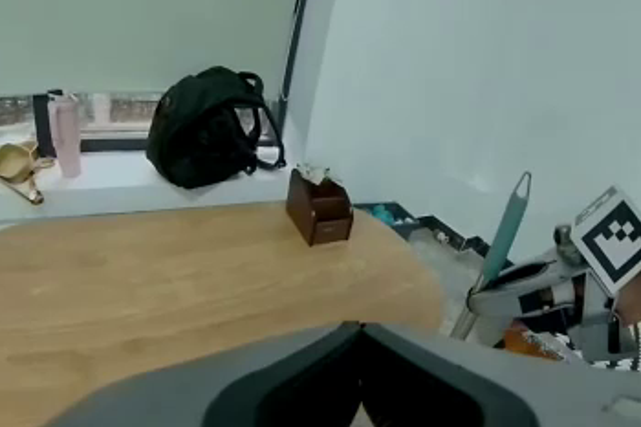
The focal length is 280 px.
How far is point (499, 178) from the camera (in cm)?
145.8
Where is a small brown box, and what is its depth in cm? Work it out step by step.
Location: (319, 208)
Edges: (319, 182), (319, 244)
Size in pixels = 244 − 182 = 62 px
Real size ≈ 13.9 cm
Distance = focal length × real size / size in pixels = 280 × 13.9 / 62 = 62.8 cm
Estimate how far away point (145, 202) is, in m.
0.742
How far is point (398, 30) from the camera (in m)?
0.953
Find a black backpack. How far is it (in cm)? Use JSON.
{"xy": [207, 125], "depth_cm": 72.9}
